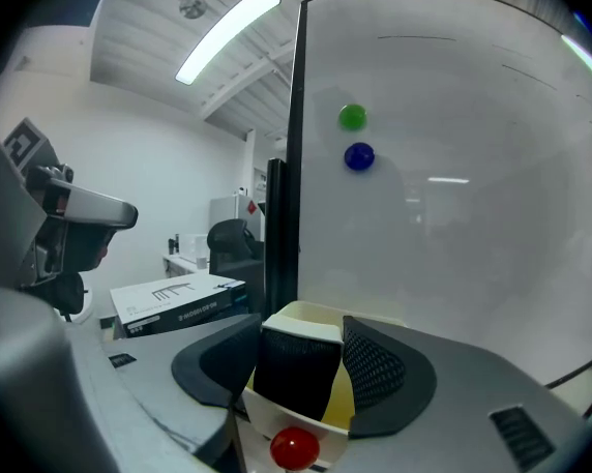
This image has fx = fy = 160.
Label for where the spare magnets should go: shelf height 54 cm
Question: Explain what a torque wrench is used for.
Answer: A torque wrench is used to tighten a bolt or nut to a specific torque.

Question: Out of the spot at pixel (423, 329) and the spot at pixel (218, 199), which is closer in?
Answer: the spot at pixel (423, 329)

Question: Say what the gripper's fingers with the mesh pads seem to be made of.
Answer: They seem to be made of dark plastic or rubber.

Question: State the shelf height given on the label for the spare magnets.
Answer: 54 cm

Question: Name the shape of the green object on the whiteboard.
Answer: Round

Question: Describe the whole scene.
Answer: A gripper with dark mesh-padded fingers is holding a pale, cream-coloured object in front of a large whiteboard. Round coloured objects are on the board and near the gripper. Behind it is a white-walled room with a dark chair, a box and a bright ceiling light.

